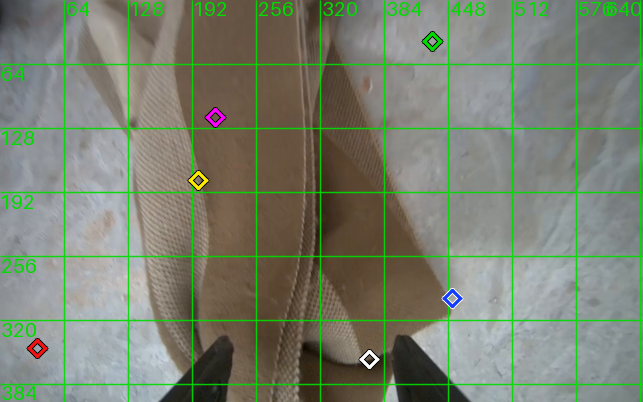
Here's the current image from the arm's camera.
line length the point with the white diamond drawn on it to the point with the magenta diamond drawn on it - 160 mm
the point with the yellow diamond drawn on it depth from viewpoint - 131 mm
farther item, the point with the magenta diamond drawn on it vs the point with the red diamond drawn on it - the point with the red diamond drawn on it
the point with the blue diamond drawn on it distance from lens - 153 mm
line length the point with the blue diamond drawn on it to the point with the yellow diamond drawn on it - 172 mm
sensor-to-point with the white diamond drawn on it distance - 139 mm
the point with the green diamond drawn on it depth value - 147 mm
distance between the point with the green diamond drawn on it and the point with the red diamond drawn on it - 412 mm
